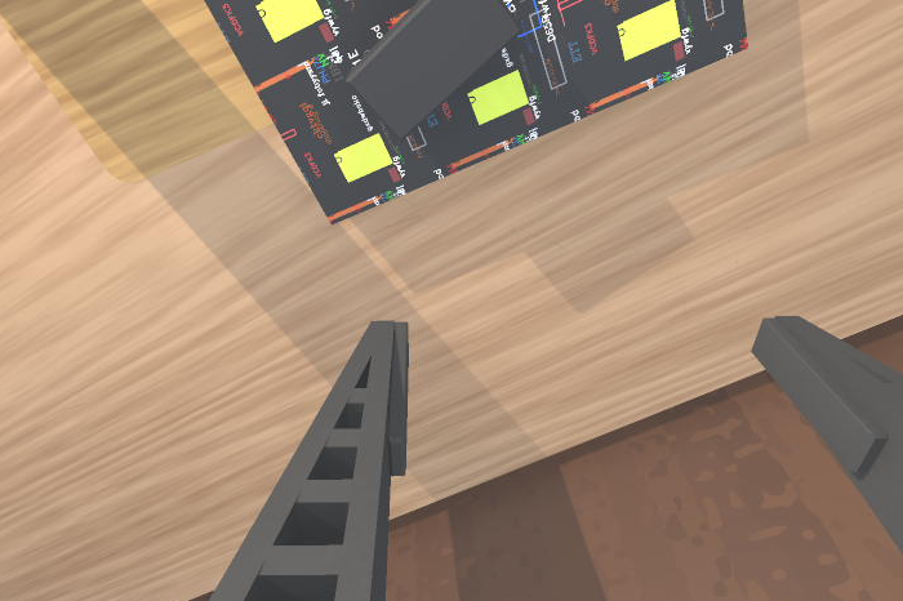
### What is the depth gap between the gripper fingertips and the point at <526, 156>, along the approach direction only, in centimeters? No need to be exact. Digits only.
25

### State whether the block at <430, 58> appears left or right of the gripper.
left

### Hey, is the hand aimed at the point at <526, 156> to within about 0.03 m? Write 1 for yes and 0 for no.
0

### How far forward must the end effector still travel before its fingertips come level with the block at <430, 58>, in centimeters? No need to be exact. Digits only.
18

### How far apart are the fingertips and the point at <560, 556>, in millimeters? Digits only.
371

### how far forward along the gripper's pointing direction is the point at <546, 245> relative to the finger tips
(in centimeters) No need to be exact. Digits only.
25

